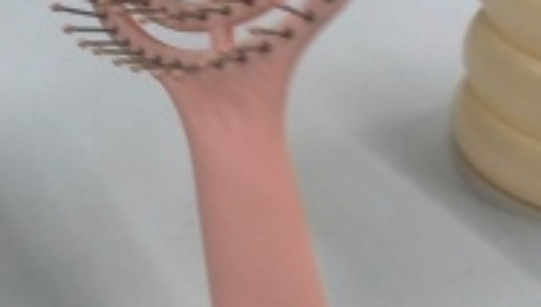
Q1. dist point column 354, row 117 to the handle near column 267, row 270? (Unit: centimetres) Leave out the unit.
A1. 19.7

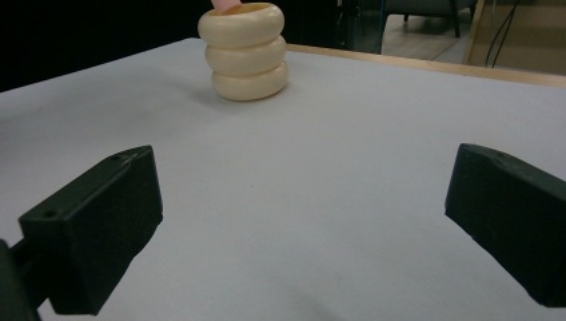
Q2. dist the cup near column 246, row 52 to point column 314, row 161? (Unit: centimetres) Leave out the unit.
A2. 16.0

